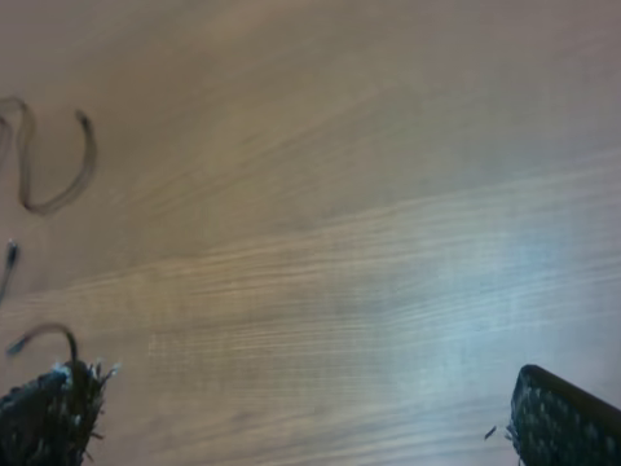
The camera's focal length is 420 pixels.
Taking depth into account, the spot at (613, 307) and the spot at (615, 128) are 136 millimeters apart.
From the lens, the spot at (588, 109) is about 328 millimeters away.
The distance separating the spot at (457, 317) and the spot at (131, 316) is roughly 354 millimeters.
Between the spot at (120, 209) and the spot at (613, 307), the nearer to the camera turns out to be the spot at (613, 307).
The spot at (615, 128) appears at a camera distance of 316 millimeters.
